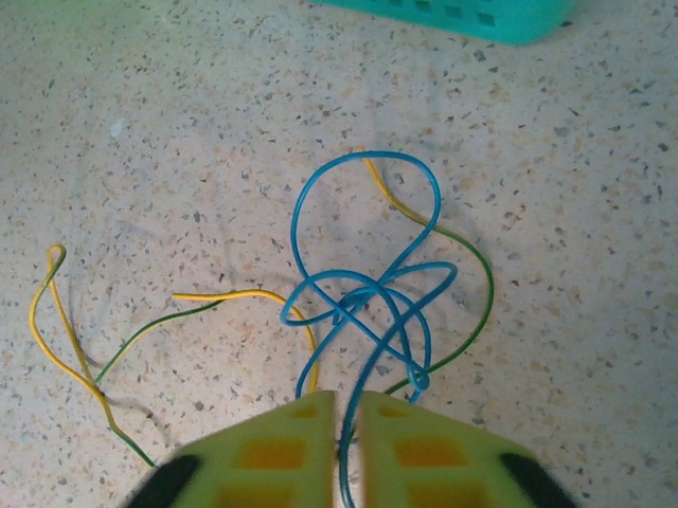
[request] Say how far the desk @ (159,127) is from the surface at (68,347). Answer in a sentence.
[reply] The vector from the desk @ (159,127) to the surface at (68,347) has a length of 10.6 centimetres.
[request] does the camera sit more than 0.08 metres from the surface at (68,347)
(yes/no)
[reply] yes
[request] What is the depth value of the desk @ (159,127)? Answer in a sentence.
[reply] The estimated depth of the desk @ (159,127) from the camera is 19.0 centimetres.
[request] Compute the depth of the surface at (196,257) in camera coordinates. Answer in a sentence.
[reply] The camera sees the surface at (196,257) at a depth of 16.7 centimetres.
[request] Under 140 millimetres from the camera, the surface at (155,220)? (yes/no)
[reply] no
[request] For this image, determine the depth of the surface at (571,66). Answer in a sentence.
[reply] Relative to the camera, the surface at (571,66) sits at a depth of 13.4 centimetres.
